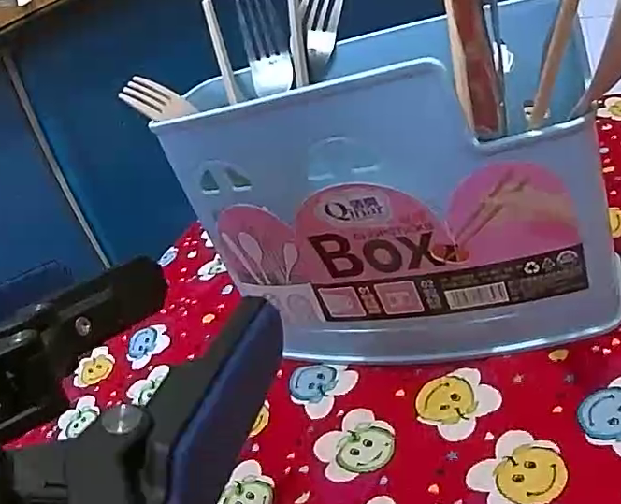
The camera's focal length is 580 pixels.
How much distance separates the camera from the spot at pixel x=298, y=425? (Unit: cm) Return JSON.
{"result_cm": 27.0}
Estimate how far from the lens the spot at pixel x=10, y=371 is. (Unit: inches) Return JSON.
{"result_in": 4.6}
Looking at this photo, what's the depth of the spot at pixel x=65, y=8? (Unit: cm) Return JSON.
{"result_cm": 60.4}
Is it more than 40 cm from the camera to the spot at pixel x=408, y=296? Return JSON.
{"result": false}
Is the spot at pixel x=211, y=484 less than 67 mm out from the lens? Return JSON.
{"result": false}
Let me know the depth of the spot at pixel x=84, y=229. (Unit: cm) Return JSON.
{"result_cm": 68.3}
